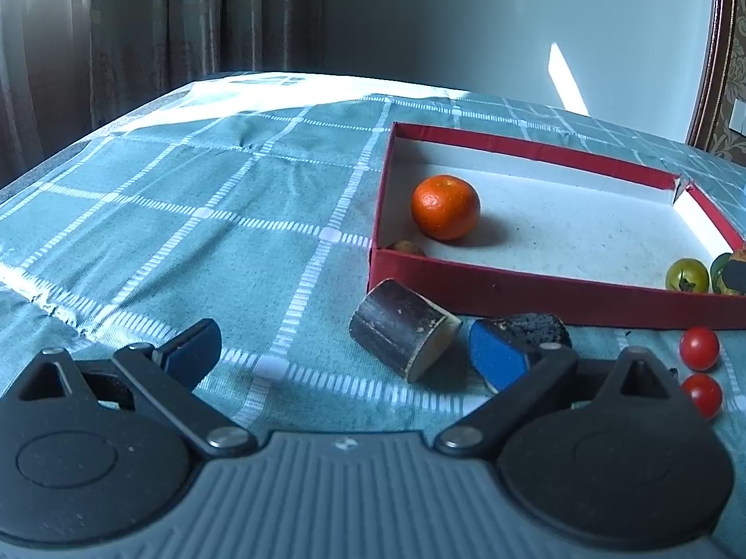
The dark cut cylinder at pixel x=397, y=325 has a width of 4cm.
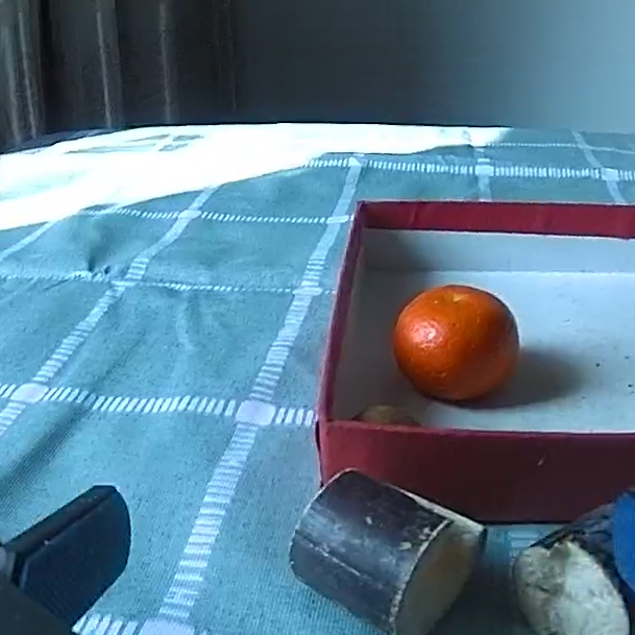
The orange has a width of 4cm.
